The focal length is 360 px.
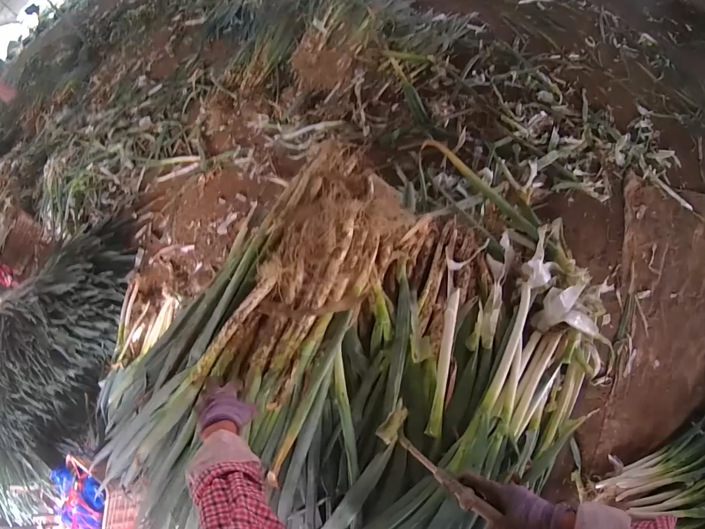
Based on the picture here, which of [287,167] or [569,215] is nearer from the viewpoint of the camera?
[569,215]

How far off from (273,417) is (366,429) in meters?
0.184

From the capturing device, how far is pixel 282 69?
185.4 centimetres

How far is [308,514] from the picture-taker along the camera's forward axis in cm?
59.1

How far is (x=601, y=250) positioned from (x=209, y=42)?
3207mm

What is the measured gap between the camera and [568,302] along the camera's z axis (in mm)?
758

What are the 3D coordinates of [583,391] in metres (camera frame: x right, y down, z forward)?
(0.659, 0.343, 0.803)

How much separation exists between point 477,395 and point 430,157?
3.792 ft

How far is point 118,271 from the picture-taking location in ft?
5.797

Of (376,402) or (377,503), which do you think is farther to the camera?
(376,402)

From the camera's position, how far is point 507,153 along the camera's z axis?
1463mm

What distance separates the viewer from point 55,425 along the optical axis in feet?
4.233

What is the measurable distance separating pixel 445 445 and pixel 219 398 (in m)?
0.437

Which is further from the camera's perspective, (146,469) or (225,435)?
(146,469)

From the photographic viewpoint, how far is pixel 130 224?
1952 millimetres

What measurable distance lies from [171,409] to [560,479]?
128.7 centimetres

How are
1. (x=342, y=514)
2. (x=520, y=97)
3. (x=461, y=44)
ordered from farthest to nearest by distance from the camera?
(x=461, y=44) → (x=520, y=97) → (x=342, y=514)

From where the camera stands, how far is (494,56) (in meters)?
1.790

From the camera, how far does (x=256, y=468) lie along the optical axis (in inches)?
15.84

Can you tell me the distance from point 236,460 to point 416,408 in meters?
0.397

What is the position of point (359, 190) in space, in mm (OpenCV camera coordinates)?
(17, -161, 779)

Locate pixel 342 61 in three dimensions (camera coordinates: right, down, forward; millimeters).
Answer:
(-23, -1117, 1753)

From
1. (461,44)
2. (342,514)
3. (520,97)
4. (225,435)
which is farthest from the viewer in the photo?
(461,44)
